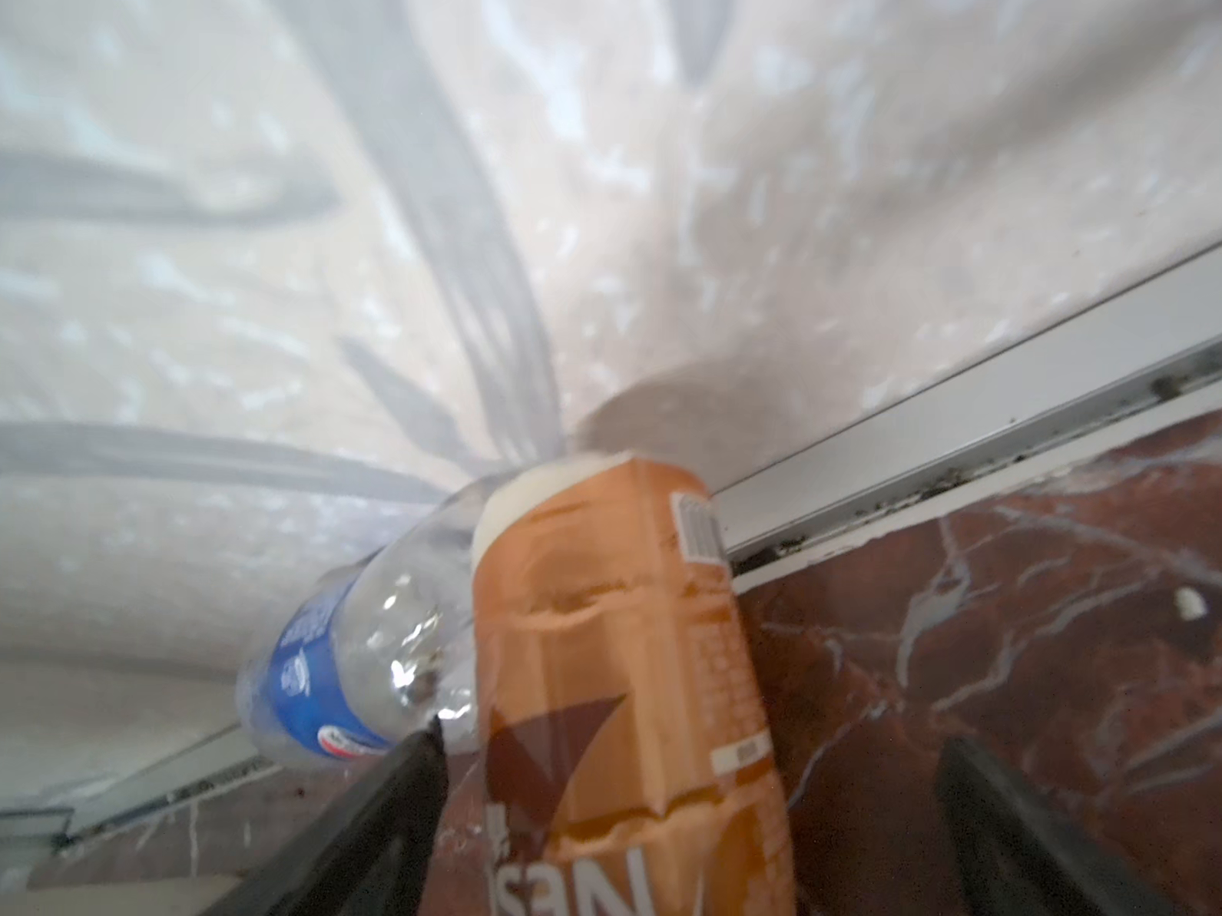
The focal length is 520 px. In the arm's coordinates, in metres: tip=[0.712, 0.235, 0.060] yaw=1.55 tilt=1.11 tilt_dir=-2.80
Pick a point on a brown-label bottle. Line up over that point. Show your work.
Brown-label bottle: at (619, 674)
Going straight down, the gripper lands at: (677, 757)
Offset right in the image ≈ 0.004 m
Offset up in the image ≈ 0.010 m
Image right, in the arm's axes = (cos(yaw), sin(yaw)) = (cos(1.55), sin(1.55)) = (0.021, 1.000)
Image up, in the arm's axes = (-sin(yaw), cos(yaw)) = (-1.000, 0.021)
Move = offset right × image right + offset up × image up = 0.004 × (0.021, 1.000) + 0.010 × (-1.000, 0.021) = (-0.010, 0.004) m
Target = tip + move = (0.712, 0.235) + (-0.010, 0.004) = (0.702, 0.239) m
Length of the move = √((-0.010)² + 0.004²) = 0.011 m
Lined up to begin with (within 0.02 m)? 0.011 < 0.02, so yes
